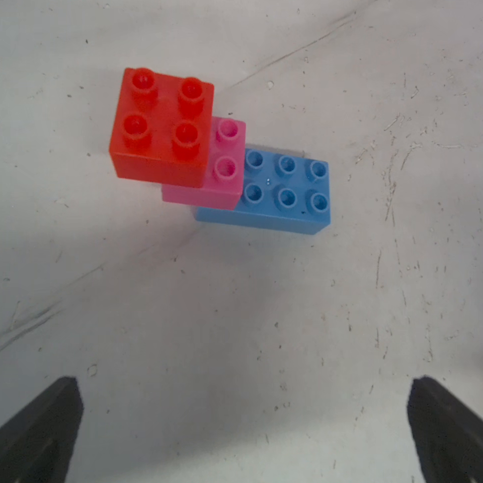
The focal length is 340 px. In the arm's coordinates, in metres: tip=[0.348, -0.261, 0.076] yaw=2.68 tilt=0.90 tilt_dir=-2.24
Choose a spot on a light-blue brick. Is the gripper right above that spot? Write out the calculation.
Light-blue brick: at (287, 193)
Where the gripper would land: (217, 384)
Error right in the picture ≈ 0.026 m
Error up in the picture ≈ 0.076 m
Picture right, in the arm's axes = (cos(yaw), sin(yaw)) = (cos(2.68), sin(2.68)) = (-0.895, 0.445)
Picture up, in the arm's axes = (-sin(yaw), cos(yaw)) = (-0.445, -0.895)
Move = error right × picture right + error up × picture up = 0.026 × (-0.895, 0.445) + 0.076 × (-0.445, -0.895) = (-0.057, -0.056) m
Target = tip + move = (0.348, -0.261) + (-0.057, -0.056) = (0.291, -0.317) m
Distance to move = √((-0.057)² + (-0.056)²) = 0.080 m
Lined up (within 0.02 m)? 0.080 ≥ 0.02, so no
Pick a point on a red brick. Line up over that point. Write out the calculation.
Red brick: at (161, 122)
Where the gripper would land: (217, 384)
Error right in the picture ≈ -0.032 m
Error up in the picture ≈ 0.079 m
Picture right, in the arm's axes = (cos(yaw), sin(yaw)) = (cos(2.68), sin(2.68)) = (-0.895, 0.445)
Picture up, in the arm's axes = (-sin(yaw), cos(yaw)) = (-0.445, -0.895)
Move = error right × picture right + error up × picture up = -0.032 × (-0.895, 0.445) + 0.079 × (-0.445, -0.895) = (-0.007, -0.085) m
Target = tip + move = (0.348, -0.261) + (-0.007, -0.085) = (0.341, -0.346) m
Distance to move = √((-0.007)² + (-0.085)²) = 0.085 m
Lined up before the move (within 0.02 m)? 0.085 ≥ 0.02, so no
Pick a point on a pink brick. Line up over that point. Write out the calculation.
Pink brick: at (226, 161)
Where the gripper would land: (217, 384)
Error right in the picture ≈ -0.007 m (measured in the arm's xy plane; from this camera angle, the point appears right of the landing spot)
Error up in the picture ≈ 0.076 m
Picture right, in the arm's axes = (cos(yaw), sin(yaw)) = (cos(2.68), sin(2.68)) = (-0.895, 0.445)
Picture up, in the arm's axes = (-sin(yaw), cos(yaw)) = (-0.445, -0.895)
Move = error right × picture right + error up × picture up = -0.007 × (-0.895, 0.445) + 0.076 × (-0.445, -0.895) = (-0.028, -0.071) m
Target = tip + move = (0.348, -0.261) + (-0.028, -0.071) = (0.320, -0.332) m
Distance to move = √((-0.028)² + (-0.071)²) = 0.076 m
Lined up before the move (within 0.02 m)? 0.076 ≥ 0.02, so no
